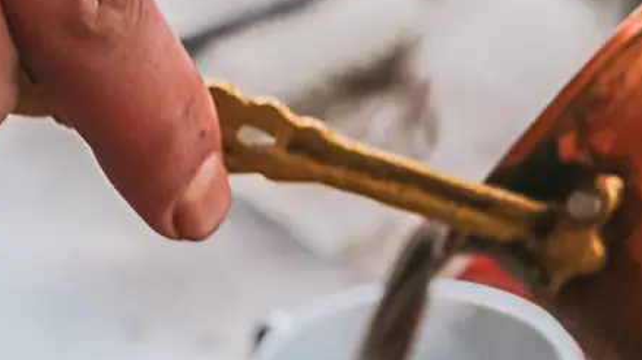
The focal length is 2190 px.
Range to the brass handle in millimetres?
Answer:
386 millimetres
